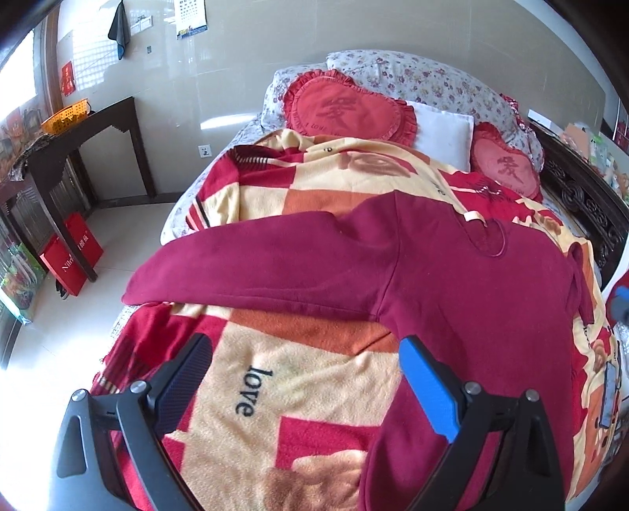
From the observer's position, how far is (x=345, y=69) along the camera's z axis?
65.5 cm

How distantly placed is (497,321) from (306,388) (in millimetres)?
254

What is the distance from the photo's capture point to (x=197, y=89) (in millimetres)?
957

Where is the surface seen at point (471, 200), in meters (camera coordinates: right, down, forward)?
(0.345, -0.141, 0.392)

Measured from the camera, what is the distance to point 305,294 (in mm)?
256

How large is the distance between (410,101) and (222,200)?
2.553 feet

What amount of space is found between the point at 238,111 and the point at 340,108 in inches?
28.50

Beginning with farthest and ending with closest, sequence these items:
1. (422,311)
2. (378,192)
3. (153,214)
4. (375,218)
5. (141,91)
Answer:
(153,214) → (141,91) → (378,192) → (375,218) → (422,311)

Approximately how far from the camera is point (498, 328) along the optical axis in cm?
22.9

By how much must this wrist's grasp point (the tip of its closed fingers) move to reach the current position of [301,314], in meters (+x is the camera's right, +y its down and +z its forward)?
(-0.002, 0.014, 0.120)

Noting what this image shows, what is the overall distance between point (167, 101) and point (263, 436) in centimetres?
159.3

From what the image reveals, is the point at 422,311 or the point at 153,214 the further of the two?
the point at 153,214

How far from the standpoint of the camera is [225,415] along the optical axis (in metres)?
0.180

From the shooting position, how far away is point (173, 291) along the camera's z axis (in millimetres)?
262

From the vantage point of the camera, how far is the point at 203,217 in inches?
13.61

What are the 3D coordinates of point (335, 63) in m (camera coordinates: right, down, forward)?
(0.118, -0.777, 0.657)

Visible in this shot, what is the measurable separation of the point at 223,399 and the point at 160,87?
1.578m

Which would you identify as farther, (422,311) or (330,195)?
(330,195)

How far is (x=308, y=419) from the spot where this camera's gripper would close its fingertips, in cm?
12.0

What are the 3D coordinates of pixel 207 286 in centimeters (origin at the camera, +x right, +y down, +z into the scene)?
(-11.0, 2.1, 26.0)

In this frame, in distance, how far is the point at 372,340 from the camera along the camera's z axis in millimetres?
246

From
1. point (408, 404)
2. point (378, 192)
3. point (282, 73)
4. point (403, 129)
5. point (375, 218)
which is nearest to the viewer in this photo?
point (408, 404)

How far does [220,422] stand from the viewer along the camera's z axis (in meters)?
0.175

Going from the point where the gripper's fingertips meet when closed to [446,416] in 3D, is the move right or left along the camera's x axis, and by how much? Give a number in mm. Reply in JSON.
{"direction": "right", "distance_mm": 49}

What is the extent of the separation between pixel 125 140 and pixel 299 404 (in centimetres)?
180.2

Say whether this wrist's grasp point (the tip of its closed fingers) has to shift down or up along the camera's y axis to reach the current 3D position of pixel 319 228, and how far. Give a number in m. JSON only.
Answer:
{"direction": "up", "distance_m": 0.082}

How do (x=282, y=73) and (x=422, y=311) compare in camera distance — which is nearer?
(x=422, y=311)
